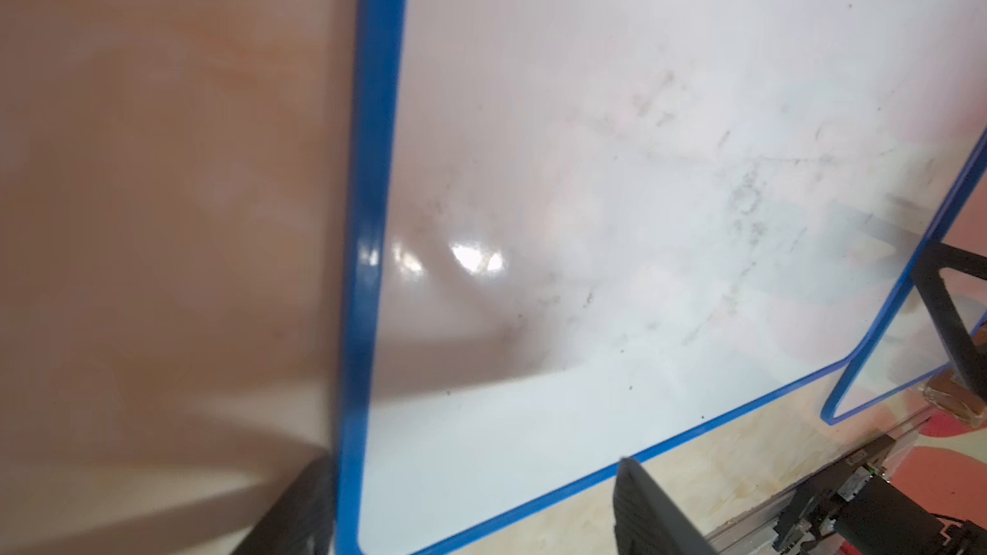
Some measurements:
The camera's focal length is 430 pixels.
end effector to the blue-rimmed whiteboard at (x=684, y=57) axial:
3.0 centimeters.
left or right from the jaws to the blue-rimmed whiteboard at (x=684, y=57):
Right.
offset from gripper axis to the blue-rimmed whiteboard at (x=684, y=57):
Right: 4.2 centimeters; up: 7.8 centimeters.
